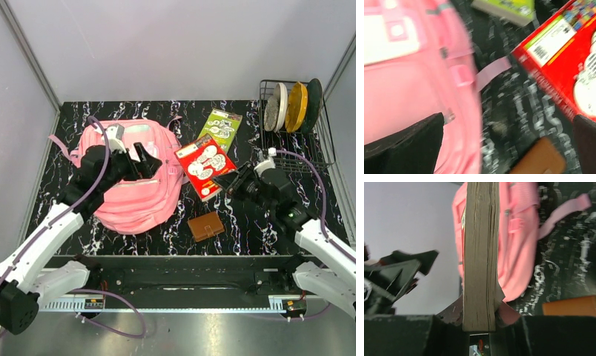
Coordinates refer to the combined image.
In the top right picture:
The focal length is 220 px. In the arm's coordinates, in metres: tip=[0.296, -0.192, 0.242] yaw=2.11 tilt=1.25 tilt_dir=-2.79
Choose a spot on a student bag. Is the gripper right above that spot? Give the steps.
Student bag: pixel (384, 64)
Where the gripper would land: (431, 145)
Offset right in the picture ≈ -0.082 m
Offset up in the picture ≈ 0.076 m
Picture right, in the arm's axes = (cos(yaw), sin(yaw)) = (cos(2.11), sin(2.11)) = (-0.513, 0.858)
Picture up, in the arm's axes = (-sin(yaw), cos(yaw)) = (-0.858, -0.513)
Move = offset right × picture right + offset up × picture up = -0.082 × (-0.513, 0.858) + 0.076 × (-0.858, -0.513) = (-0.023, -0.109) m
Goal = tip + move = (0.296, -0.192) + (-0.023, -0.109) = (0.273, -0.301) m
Distance to move = √((-0.023)² + (-0.109)²) = 0.111 m
Lined up (within 0.02 m)? 0.111 ≥ 0.02, so no
